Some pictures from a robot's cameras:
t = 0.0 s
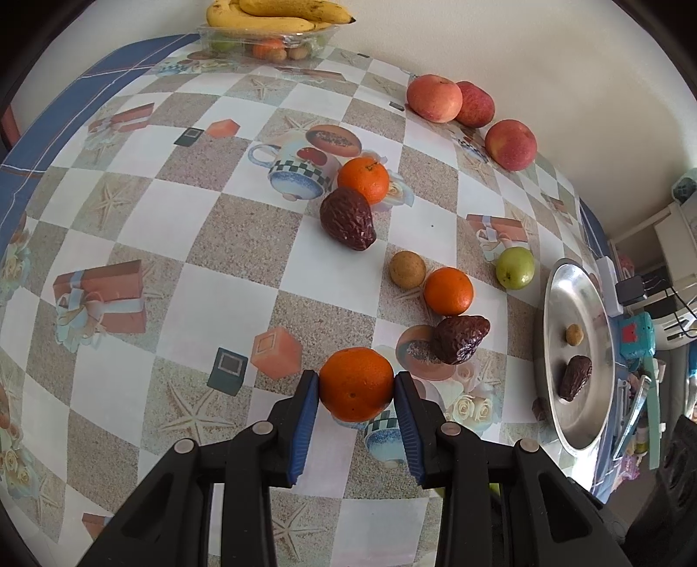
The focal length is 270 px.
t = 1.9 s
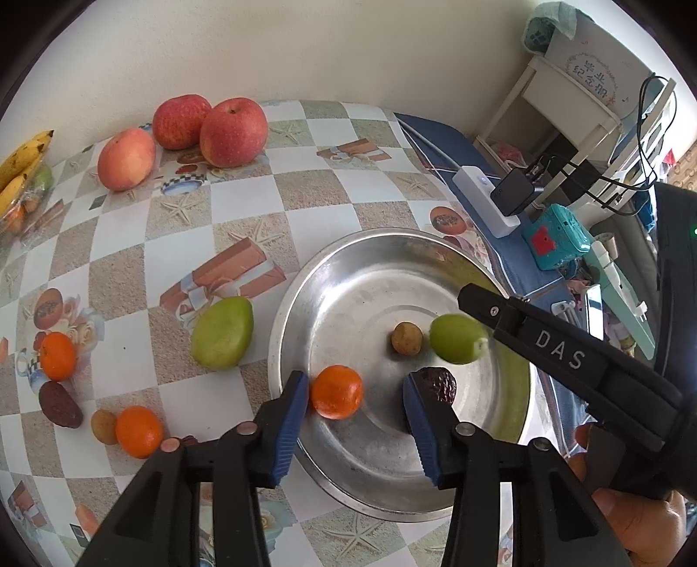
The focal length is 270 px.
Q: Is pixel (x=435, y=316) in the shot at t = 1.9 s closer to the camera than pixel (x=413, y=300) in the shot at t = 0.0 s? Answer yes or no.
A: no
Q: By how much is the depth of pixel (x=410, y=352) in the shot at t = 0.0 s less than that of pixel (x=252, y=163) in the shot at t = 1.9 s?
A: 2.7 in
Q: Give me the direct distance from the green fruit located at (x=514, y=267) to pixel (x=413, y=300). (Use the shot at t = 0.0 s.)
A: 4.0 in
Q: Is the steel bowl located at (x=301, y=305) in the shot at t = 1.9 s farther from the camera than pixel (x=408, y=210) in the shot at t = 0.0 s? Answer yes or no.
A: no
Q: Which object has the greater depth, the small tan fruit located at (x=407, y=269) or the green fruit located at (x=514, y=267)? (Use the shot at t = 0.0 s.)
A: the green fruit
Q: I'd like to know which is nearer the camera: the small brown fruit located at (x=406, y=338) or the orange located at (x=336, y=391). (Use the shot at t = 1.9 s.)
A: the orange
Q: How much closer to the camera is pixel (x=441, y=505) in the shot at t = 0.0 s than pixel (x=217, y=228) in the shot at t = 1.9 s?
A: 1.9 in
